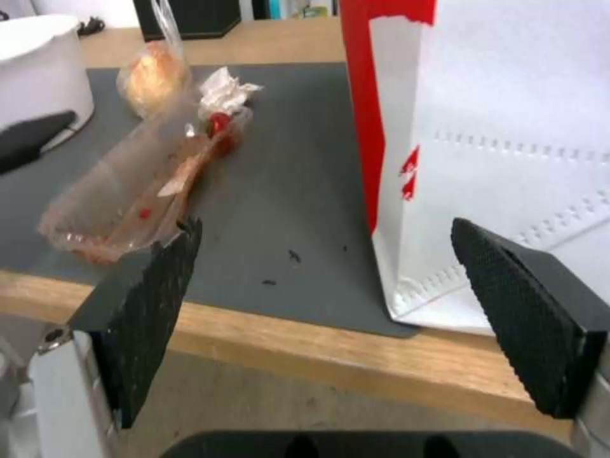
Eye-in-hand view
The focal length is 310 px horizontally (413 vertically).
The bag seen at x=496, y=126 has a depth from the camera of 13.6 centimeters.
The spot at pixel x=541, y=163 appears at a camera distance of 13.6 centimeters.
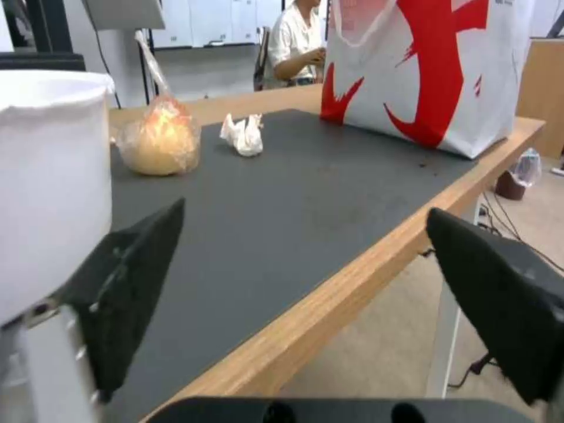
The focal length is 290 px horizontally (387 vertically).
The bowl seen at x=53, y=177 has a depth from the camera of 16.0 centimeters.
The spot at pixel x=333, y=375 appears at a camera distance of 105.7 centimeters.
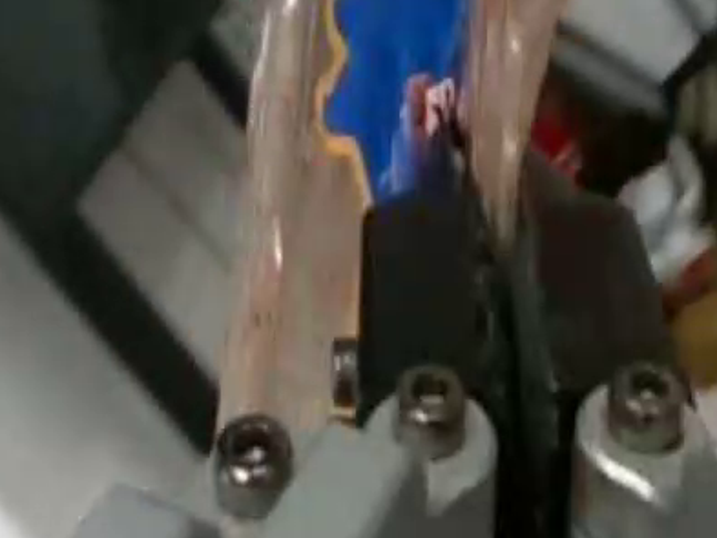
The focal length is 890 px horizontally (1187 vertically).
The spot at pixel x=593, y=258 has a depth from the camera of 11.4 centimeters.
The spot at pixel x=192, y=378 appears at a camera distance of 84.5 centimeters.
